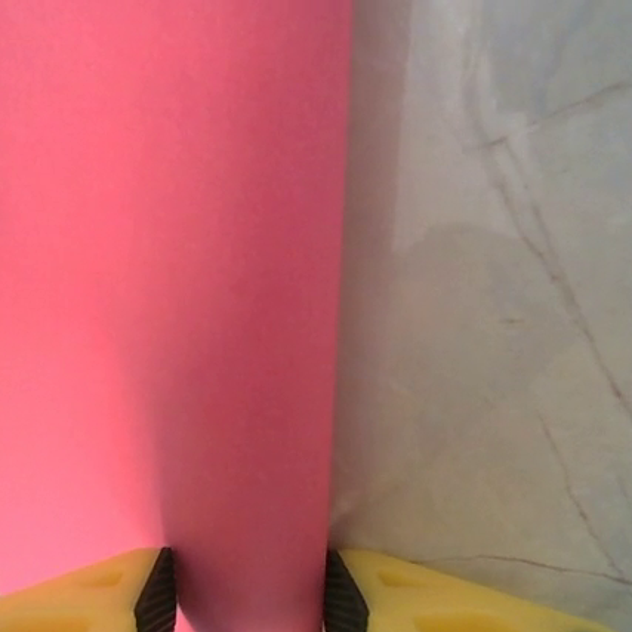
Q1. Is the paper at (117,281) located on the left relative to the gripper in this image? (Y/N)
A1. Y.

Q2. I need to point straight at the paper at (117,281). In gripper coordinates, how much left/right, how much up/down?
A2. 2.0 cm to the left and 4.5 cm up.

